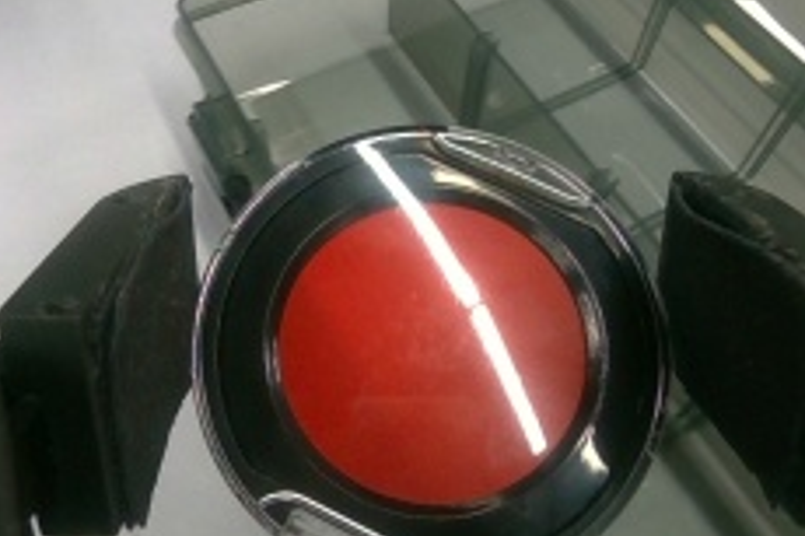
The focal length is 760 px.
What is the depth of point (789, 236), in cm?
7.8
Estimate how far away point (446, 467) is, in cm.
8.4
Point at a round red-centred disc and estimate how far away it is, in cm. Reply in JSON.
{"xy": [428, 331], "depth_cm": 8.8}
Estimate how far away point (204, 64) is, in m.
0.187
